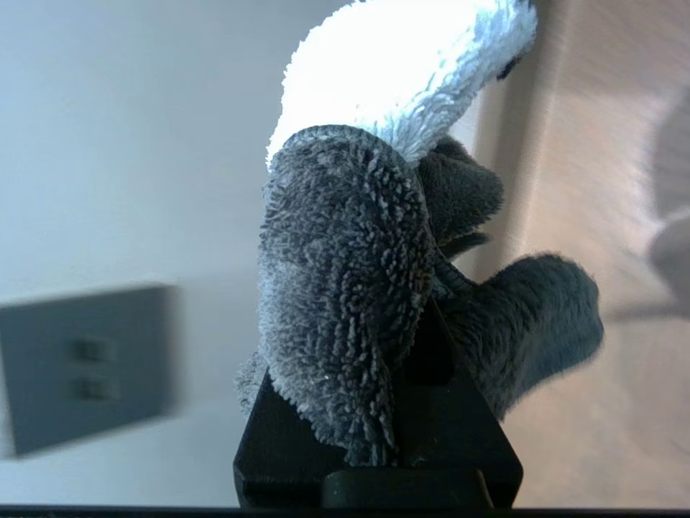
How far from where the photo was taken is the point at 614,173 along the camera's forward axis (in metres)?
0.371

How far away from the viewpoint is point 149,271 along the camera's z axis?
283 millimetres

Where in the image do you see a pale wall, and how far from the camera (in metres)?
(31, 129), 0.237 metres

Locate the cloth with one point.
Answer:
(347, 273)

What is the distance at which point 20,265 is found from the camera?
0.805 ft

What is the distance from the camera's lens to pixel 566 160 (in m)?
0.396

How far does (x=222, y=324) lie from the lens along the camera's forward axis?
311mm

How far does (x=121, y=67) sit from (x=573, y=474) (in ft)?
1.560

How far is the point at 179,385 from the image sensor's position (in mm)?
299

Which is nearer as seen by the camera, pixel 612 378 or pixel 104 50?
pixel 104 50

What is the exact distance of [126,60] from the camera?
249 millimetres

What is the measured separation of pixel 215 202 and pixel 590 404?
0.350m

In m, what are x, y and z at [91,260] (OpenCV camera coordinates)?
(-0.148, 0.001, 0.264)

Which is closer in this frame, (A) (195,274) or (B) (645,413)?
(A) (195,274)

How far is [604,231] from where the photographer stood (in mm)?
381

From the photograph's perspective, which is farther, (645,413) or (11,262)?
(645,413)

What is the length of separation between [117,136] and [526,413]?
0.420m

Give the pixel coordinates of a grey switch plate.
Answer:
(85, 367)

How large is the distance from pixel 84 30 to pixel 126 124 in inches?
1.97

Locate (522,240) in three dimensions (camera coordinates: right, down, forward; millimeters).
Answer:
(159, -16, 435)
